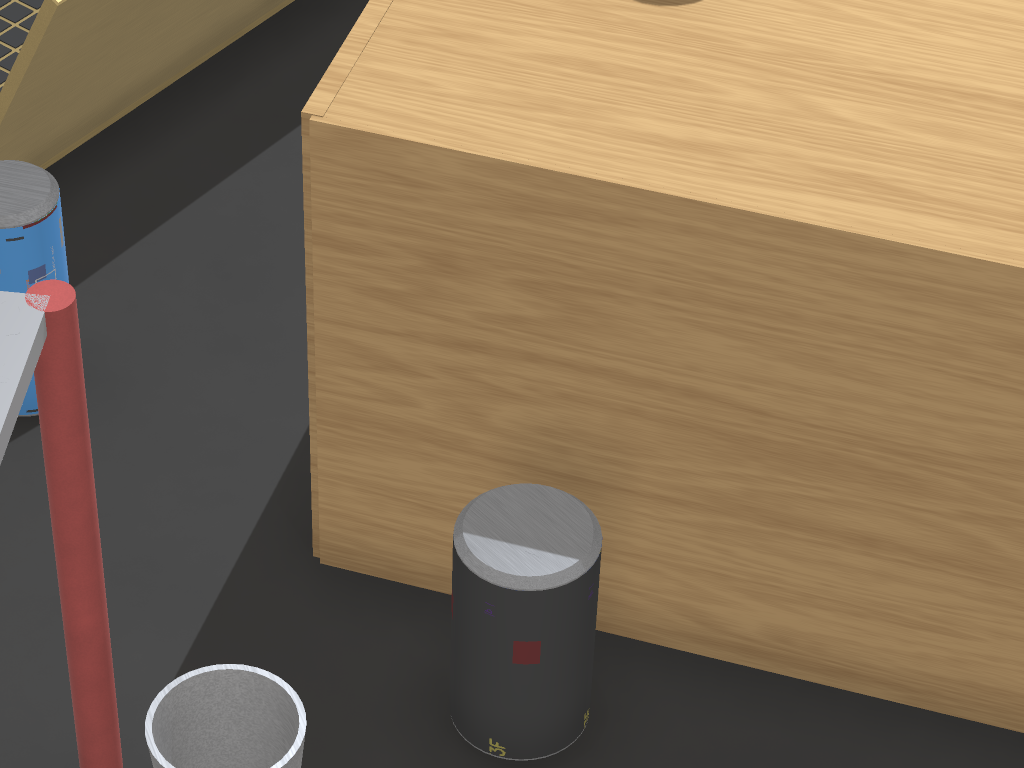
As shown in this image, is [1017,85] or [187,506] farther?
[187,506]

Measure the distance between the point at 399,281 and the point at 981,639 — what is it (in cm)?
31.4

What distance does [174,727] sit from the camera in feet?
3.860

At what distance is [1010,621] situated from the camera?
1.246m

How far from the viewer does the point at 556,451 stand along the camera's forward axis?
49.66 inches

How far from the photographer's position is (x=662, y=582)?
1.297 meters

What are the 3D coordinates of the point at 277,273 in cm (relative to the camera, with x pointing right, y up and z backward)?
(-13.1, 6.2, -152.5)

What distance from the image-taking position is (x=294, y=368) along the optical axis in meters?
1.466

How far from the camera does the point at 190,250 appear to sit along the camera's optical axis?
5.045ft

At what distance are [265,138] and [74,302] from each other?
0.583 m

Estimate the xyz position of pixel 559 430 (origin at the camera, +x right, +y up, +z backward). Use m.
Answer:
(0.022, -0.021, -1.252)

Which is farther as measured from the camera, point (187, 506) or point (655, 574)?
point (187, 506)

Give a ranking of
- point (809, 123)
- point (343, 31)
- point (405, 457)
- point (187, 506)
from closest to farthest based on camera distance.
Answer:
point (809, 123) → point (405, 457) → point (187, 506) → point (343, 31)

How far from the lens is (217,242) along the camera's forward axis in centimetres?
154.4

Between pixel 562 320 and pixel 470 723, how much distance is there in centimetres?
19.6

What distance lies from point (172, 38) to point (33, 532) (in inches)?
13.68

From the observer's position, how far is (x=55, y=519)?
111.7cm

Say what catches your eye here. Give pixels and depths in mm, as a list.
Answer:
- can [523,620]: 1200 mm
